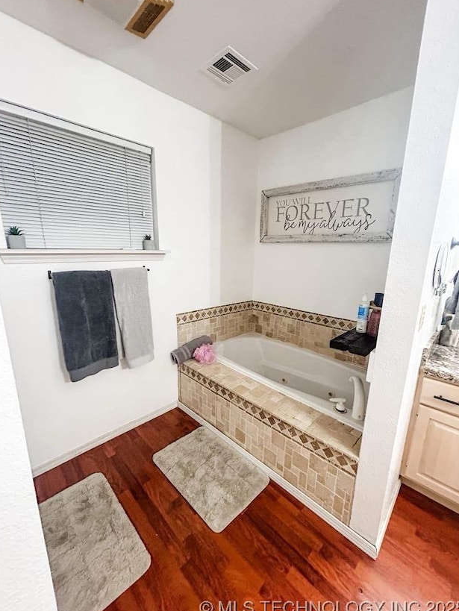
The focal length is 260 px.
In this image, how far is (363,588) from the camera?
1.15 metres

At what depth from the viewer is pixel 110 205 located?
1.84 metres

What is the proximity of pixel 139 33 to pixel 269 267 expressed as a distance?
6.37 ft

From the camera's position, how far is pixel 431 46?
862 millimetres

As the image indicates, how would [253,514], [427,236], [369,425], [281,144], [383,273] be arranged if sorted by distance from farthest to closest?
1. [281,144]
2. [383,273]
3. [253,514]
4. [369,425]
5. [427,236]

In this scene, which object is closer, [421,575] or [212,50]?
[421,575]

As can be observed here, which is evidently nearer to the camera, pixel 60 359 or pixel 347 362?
pixel 60 359

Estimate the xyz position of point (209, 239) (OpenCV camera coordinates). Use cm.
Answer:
(-18, -60, 241)

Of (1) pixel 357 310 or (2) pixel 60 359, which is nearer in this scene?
(2) pixel 60 359

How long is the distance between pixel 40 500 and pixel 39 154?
203 centimetres

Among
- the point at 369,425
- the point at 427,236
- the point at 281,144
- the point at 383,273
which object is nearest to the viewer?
the point at 427,236

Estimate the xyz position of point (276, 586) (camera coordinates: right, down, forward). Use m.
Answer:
(0.21, 1.26, 1.16)

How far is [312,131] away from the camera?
224cm

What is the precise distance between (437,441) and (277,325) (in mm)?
1597

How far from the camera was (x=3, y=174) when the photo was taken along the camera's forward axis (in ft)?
4.71

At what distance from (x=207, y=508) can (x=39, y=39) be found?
2.70 m

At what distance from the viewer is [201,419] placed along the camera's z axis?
7.15 ft

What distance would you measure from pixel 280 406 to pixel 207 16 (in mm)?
2122

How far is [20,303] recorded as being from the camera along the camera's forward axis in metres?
1.52

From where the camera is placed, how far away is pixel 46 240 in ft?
5.29

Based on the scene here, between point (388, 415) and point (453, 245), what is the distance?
121cm

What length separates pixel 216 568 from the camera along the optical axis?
3.99ft

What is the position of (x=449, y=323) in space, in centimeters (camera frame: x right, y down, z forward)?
(143, 12, 169)
